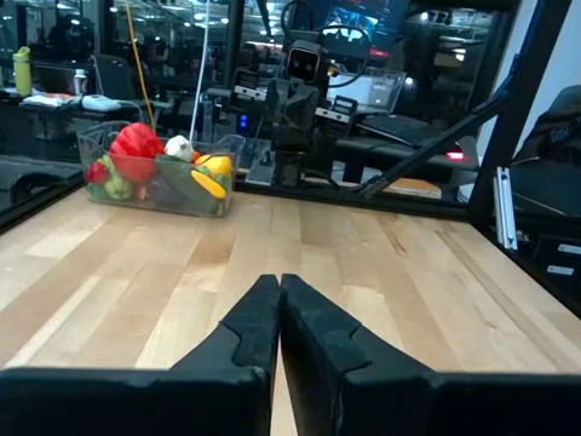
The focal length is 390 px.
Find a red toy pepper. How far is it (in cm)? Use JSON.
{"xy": [137, 143], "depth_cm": 61.0}
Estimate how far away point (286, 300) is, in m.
0.087
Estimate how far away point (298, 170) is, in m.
0.753
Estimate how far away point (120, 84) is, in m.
2.755
